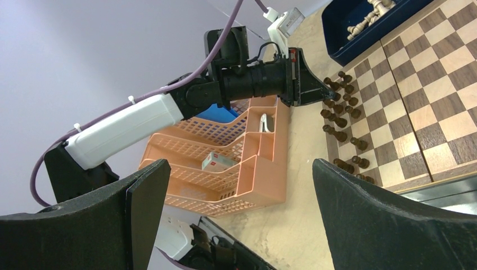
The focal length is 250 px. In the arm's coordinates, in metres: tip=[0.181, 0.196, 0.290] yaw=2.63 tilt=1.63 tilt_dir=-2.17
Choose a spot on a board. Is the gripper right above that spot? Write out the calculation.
Board: at (396, 169)
Going straight down, the gripper lands at: (446, 249)
Error right in the picture ≈ -0.003 m
Error up in the picture ≈ 0.106 m
Picture right, in the arm's axes = (cos(yaw), sin(yaw)) = (cos(2.63), sin(2.63)) = (-0.872, 0.490)
Picture up, in the arm's axes = (-sin(yaw), cos(yaw)) = (-0.490, -0.872)
Move = error right × picture right + error up × picture up = -0.003 × (-0.872, 0.490) + 0.106 × (-0.490, -0.872) = (-0.049, -0.094) m
Target = tip + move = (0.181, 0.196) + (-0.049, -0.094) = (0.132, 0.102) m
Distance to move = √((-0.049)² + (-0.094)²) = 0.106 m
Lined up (within 0.02 m)? 0.106 ≥ 0.02, so no
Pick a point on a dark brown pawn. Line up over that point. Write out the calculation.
Dark brown pawn: at (361, 144)
Going straight down, the gripper lands at: (446, 249)
Error right in the picture ≈ -0.028 m
Error up in the picture ≈ 0.164 m
Picture right, in the arm's axes = (cos(yaw), sin(yaw)) = (cos(2.63), sin(2.63)) = (-0.872, 0.490)
Picture up, in the arm's axes = (-sin(yaw), cos(yaw)) = (-0.490, -0.872)
Move = error right × picture right + error up × picture up = -0.028 × (-0.872, 0.490) + 0.164 × (-0.490, -0.872) = (-0.056, -0.157) m
Target = tip + move = (0.181, 0.196) + (-0.056, -0.157) = (0.125, 0.039) m
Distance to move = √((-0.056)² + (-0.157)²) = 0.167 m
Lined up already (within 0.02 m)? 0.167 ≥ 0.02, so no
